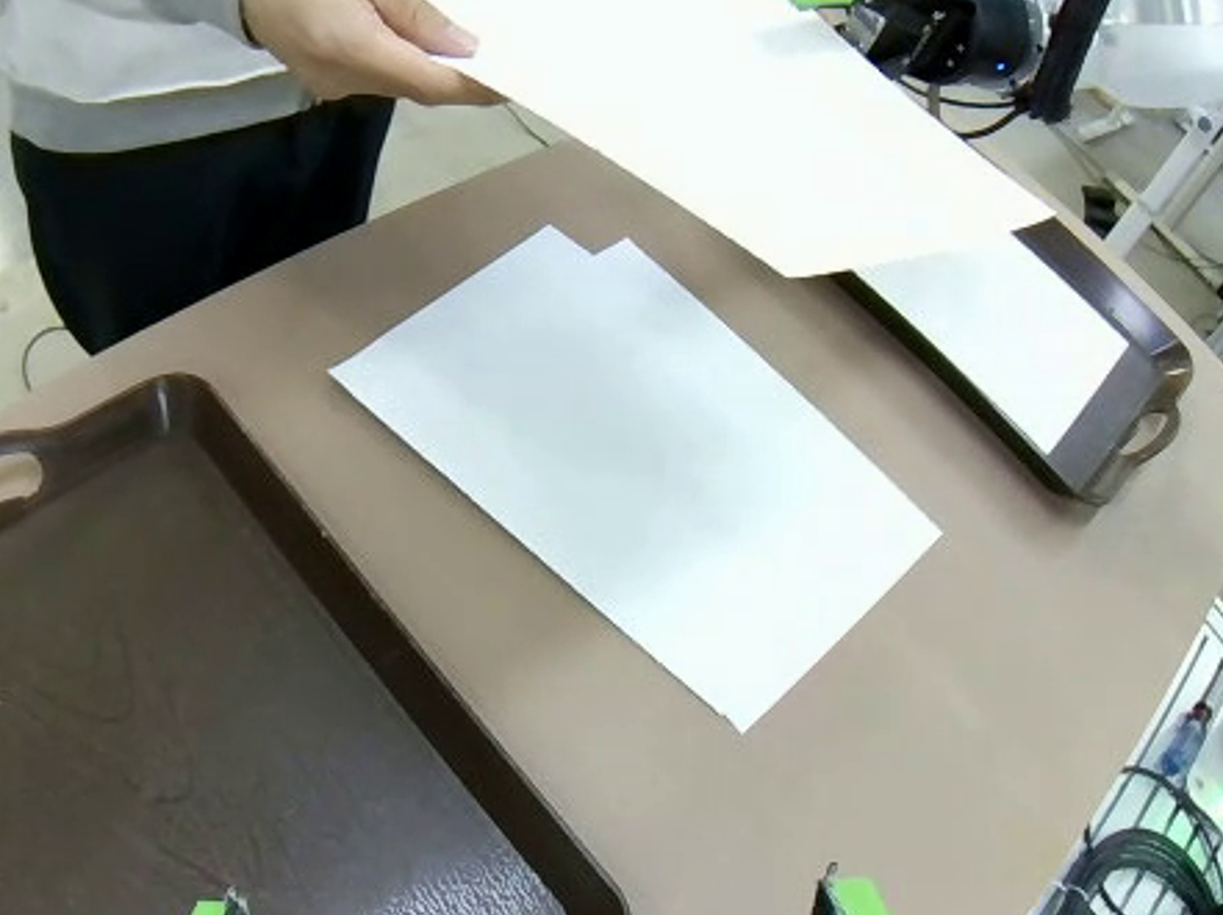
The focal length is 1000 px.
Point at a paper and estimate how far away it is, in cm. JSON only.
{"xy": [572, 389], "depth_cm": 60.0}
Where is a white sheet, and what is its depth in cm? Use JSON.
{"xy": [1021, 334], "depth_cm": 71.1}
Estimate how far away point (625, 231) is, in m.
0.675
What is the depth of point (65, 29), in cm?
52.3
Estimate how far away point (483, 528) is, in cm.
54.7
